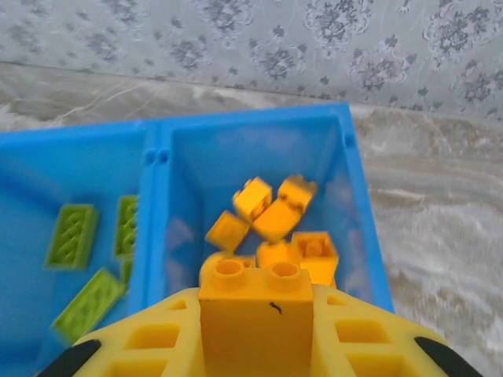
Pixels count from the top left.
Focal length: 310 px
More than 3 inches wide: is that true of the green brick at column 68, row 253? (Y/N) N
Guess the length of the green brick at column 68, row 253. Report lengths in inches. 2.6
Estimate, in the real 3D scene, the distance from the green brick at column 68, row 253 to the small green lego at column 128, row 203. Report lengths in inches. 3.0
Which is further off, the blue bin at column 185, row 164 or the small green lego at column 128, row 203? small green lego
